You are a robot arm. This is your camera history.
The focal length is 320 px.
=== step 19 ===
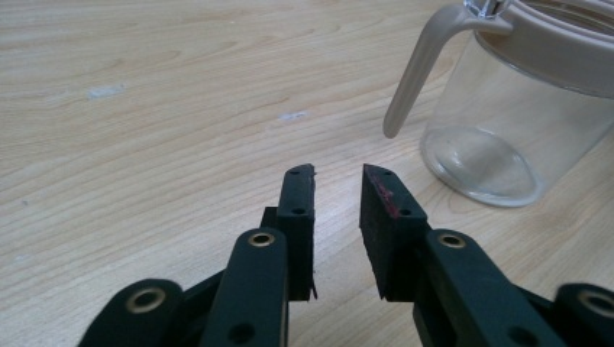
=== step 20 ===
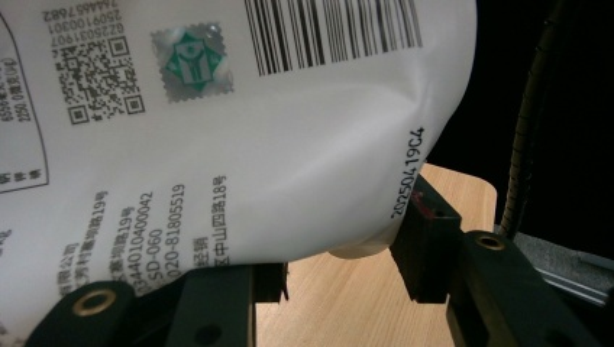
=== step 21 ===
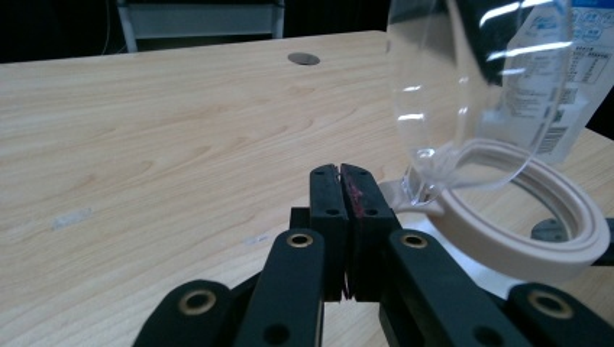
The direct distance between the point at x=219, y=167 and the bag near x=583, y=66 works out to 334 millimetres.
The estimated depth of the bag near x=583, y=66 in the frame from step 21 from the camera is 277 millimetres.
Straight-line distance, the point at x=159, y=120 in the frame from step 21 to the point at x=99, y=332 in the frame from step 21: 203 millimetres.
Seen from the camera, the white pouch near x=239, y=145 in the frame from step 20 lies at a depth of 73 millimetres.
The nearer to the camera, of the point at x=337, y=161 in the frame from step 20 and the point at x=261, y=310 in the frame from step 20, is the point at x=337, y=161 in the frame from step 20.
